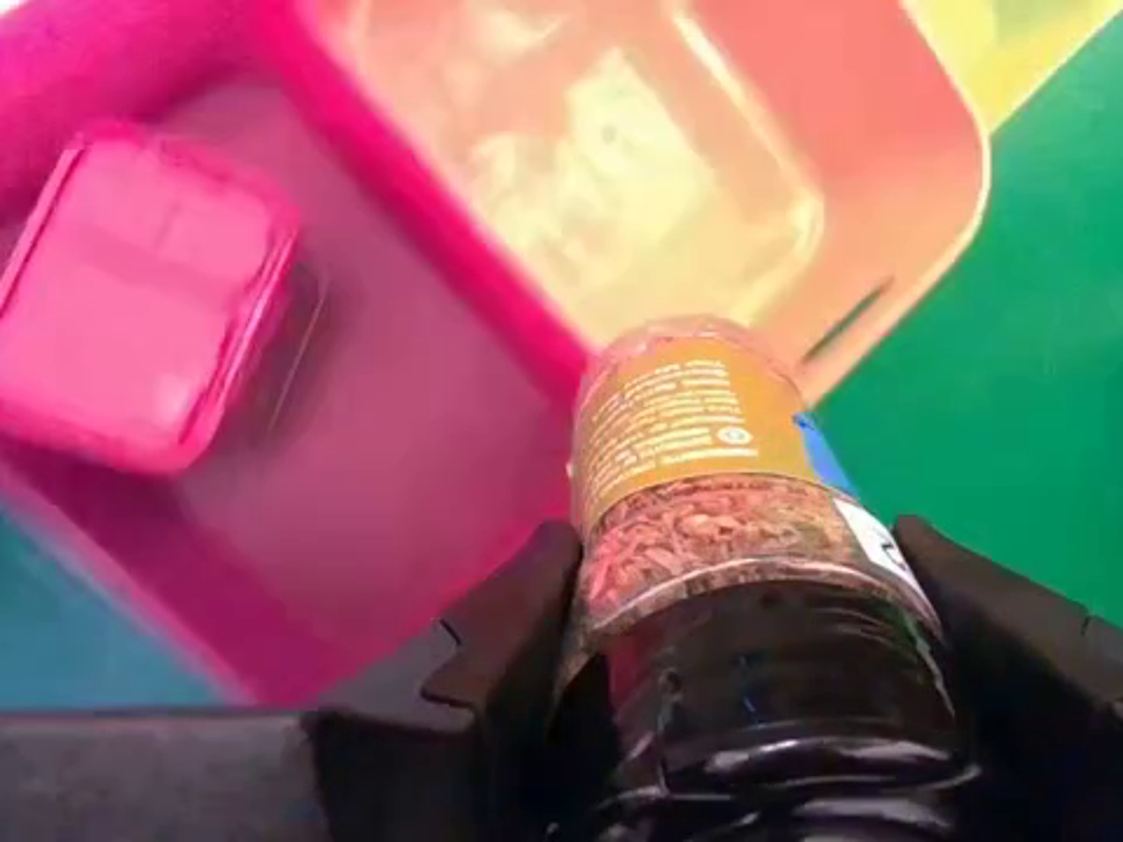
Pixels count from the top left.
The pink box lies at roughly 0.16 m from the camera.
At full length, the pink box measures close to 0.07 m.
